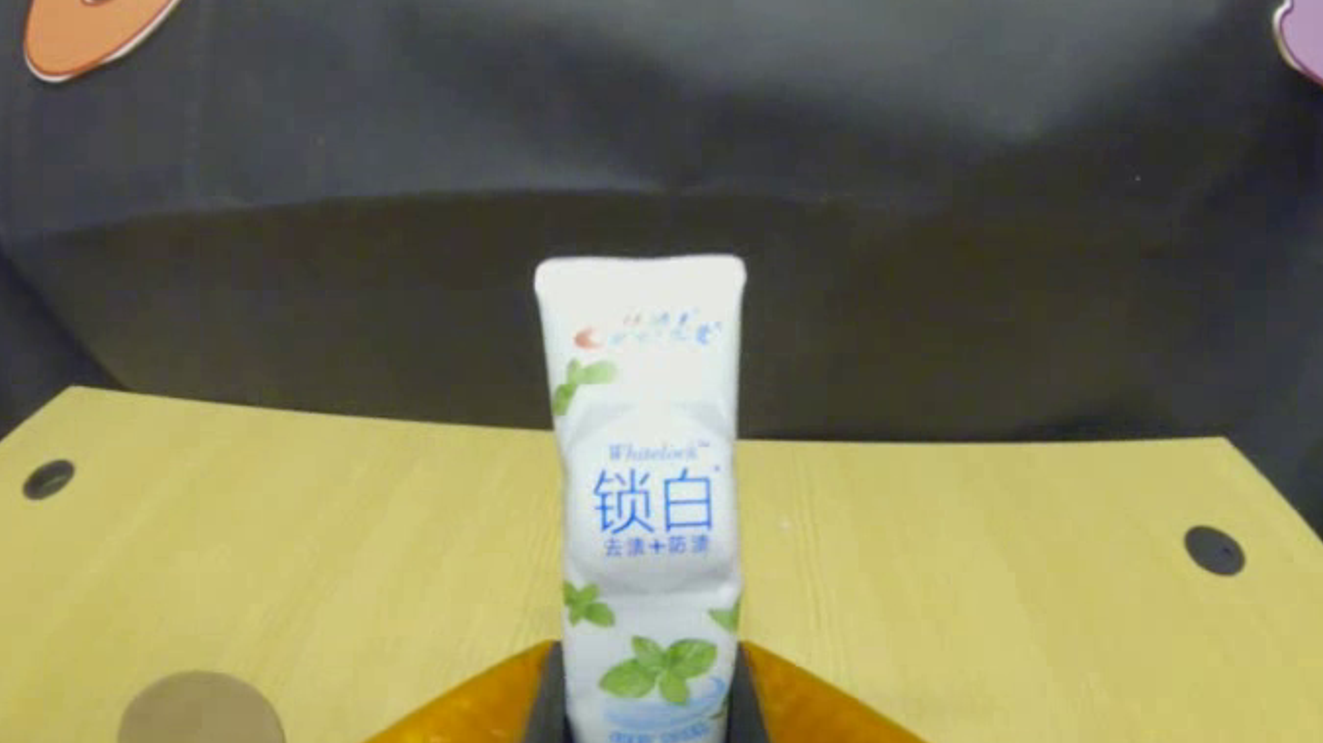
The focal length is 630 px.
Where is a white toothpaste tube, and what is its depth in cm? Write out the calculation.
Location: (643, 316)
Opposite edges: (563, 563), (739, 563)
Size in pixels = 739 − 563 = 176 px
True size ≈ 3.3 cm
Depth = focal length × true size ÷ size in pixels = 630 × 3.3 ÷ 176 = 11.8 cm
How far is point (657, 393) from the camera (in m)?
0.117
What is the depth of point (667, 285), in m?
0.120
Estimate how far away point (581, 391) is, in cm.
11.9
